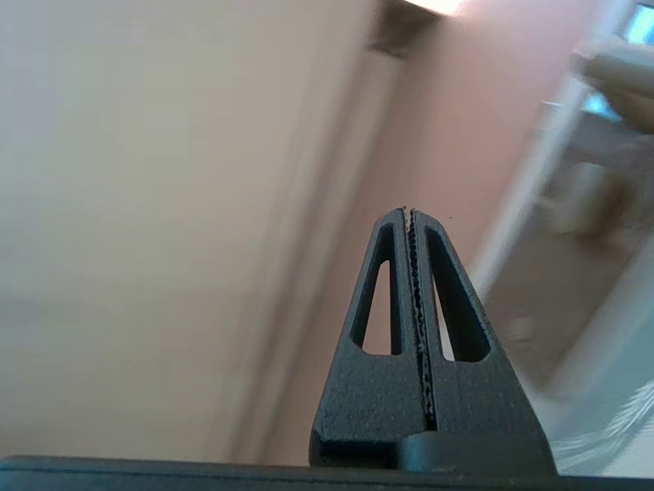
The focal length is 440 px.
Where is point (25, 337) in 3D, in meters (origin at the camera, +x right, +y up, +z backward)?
(-0.354, -0.109, -0.548)

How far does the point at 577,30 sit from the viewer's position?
0.293 meters

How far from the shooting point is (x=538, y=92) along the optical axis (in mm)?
321

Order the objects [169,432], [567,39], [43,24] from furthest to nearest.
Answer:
[169,432]
[43,24]
[567,39]

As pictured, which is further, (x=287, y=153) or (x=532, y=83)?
(x=287, y=153)

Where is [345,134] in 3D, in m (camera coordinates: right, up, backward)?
(0.024, 0.135, -0.534)

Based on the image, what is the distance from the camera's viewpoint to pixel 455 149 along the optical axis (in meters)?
0.389

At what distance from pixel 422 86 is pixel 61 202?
0.405 meters

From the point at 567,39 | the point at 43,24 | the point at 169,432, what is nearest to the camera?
the point at 567,39

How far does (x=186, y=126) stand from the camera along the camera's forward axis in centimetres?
49.2

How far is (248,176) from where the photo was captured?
53.8 centimetres

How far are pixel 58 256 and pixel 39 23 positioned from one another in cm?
23.9

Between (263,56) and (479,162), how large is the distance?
260 millimetres

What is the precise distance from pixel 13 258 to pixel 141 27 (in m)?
0.285

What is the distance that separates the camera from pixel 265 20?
1.496 ft

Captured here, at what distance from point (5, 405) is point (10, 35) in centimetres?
43.6

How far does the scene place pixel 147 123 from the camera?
19.01 inches

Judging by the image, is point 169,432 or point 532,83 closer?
point 532,83

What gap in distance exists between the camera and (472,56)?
1.239 feet

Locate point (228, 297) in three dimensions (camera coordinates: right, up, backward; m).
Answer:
(-0.130, -0.070, -0.605)

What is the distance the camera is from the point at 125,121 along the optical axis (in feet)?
1.568

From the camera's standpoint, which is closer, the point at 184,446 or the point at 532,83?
the point at 532,83

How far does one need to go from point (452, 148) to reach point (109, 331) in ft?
1.546
